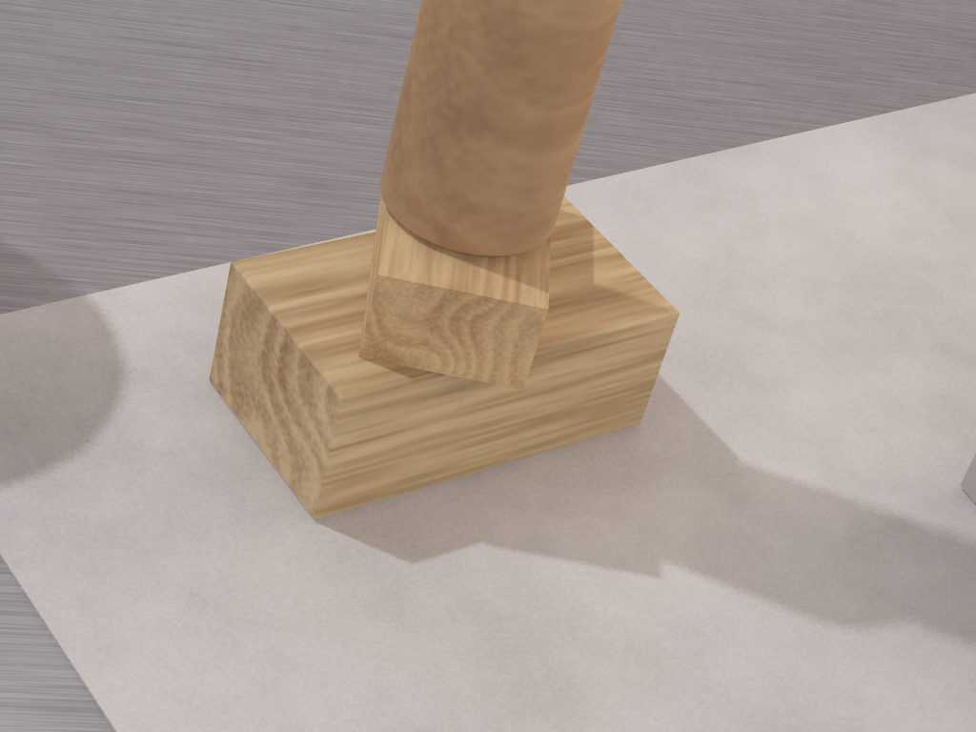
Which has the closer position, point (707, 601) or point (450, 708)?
point (450, 708)

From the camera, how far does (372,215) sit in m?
0.504

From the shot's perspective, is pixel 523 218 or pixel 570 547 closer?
pixel 523 218

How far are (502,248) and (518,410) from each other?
0.043 meters

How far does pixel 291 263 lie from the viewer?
42.7 cm

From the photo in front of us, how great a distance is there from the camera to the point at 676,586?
1.403 feet

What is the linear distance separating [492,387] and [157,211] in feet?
0.353

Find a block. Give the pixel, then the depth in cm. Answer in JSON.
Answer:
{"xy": [418, 416], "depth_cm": 41.6}

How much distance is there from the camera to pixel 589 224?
462 mm

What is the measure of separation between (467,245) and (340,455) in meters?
0.048

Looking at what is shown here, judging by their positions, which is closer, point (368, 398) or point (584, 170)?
point (368, 398)

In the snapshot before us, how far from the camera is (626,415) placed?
459 millimetres

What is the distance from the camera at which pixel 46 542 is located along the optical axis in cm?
39.8

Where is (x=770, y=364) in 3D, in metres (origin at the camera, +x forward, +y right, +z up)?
(0.493, 0.066, 0.000)

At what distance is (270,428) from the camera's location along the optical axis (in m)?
0.425

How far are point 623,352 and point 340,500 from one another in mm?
69

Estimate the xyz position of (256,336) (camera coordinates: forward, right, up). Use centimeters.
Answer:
(42.2, -4.6, 0.6)

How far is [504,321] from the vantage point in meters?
0.402
